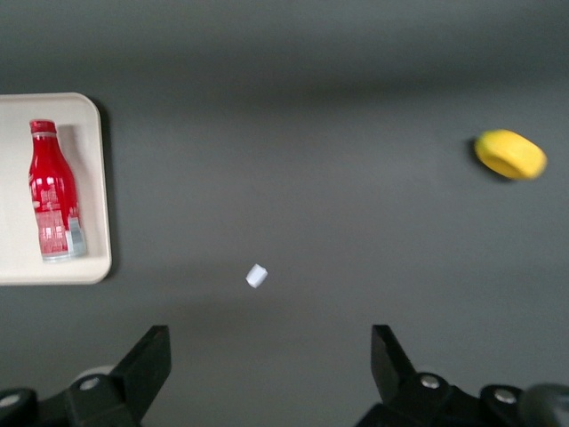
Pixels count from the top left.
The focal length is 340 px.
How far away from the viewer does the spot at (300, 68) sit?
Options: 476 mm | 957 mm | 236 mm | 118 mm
476 mm

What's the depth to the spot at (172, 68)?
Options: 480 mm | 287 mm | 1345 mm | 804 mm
480 mm

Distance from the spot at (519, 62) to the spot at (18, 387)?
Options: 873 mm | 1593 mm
873 mm

